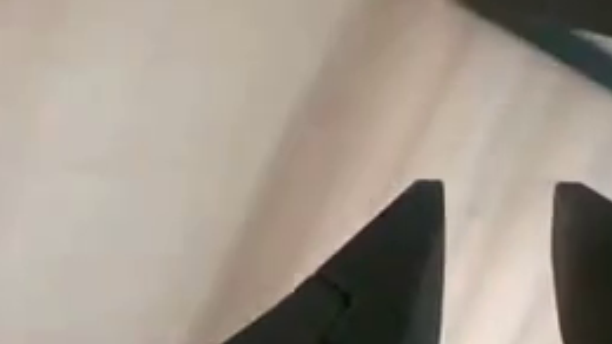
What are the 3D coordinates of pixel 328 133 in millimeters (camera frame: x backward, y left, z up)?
(-294, -9, 15)

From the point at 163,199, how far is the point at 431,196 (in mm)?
200

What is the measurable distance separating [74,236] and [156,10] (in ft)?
0.272

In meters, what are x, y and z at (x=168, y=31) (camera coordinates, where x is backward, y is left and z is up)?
(-0.266, 0.046, 0.048)

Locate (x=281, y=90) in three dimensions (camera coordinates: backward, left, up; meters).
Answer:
(-0.284, 0.008, 0.030)

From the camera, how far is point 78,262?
0.937 feet

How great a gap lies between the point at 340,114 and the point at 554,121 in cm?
9.9

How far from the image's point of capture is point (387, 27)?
286 mm

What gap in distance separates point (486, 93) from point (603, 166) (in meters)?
0.076

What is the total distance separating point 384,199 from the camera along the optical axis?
0.310 metres

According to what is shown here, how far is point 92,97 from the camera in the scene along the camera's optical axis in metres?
0.268

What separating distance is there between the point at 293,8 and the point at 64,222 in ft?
0.350

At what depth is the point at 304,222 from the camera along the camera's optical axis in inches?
11.95

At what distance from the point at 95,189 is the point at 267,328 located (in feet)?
0.727

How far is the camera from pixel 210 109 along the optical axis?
27.9cm

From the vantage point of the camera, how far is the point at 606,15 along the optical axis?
19.7cm

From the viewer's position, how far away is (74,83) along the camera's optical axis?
0.265 metres

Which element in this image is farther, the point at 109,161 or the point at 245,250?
the point at 245,250

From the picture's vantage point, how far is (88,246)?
0.934 ft
